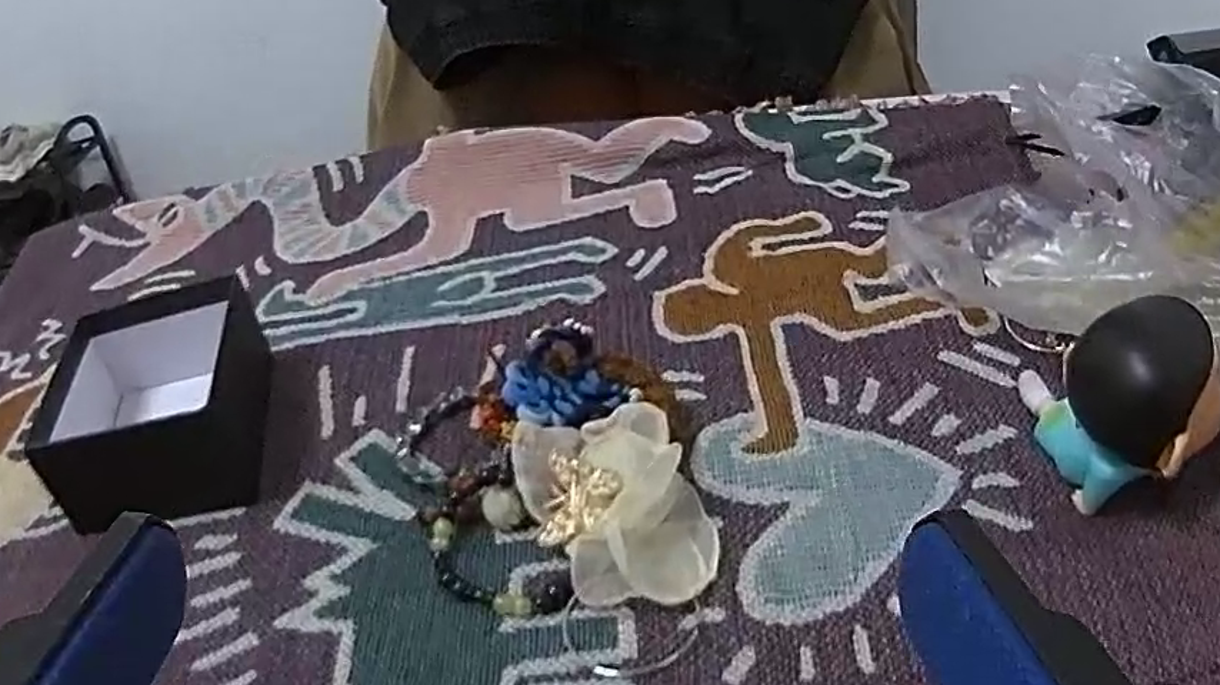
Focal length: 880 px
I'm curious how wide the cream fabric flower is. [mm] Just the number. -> 60
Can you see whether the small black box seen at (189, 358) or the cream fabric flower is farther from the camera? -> small black box
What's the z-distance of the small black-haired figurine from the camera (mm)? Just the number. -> 250
